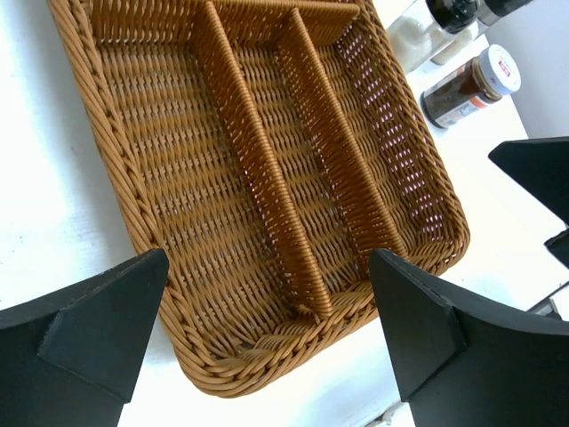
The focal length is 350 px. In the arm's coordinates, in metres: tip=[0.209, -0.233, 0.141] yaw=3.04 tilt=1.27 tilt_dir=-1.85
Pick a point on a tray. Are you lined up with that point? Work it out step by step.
Tray: pixel (269, 155)
Spot straight below the gripper: (191, 291)
Error right in the image ~ 0.036 m
Error up in the image ~ 0.093 m
Image right, in the arm's axes = (cos(yaw), sin(yaw)) = (cos(3.04), sin(3.04)) = (-0.995, 0.101)
Image up, in the arm's axes = (-sin(yaw), cos(yaw)) = (-0.101, -0.995)
Move = error right * image right + error up * image up = 0.036 * (-0.995, 0.101) + 0.093 * (-0.101, -0.995) = (-0.045, -0.089) m
Target = tip + move = (0.209, -0.233) + (-0.045, -0.089) = (0.164, -0.322) m
Length of the move = sqrt((-0.045)**2 + (-0.089)**2) = 0.100 m
Lined up (within 0.02 m)? 0.100 >= 0.02, so no
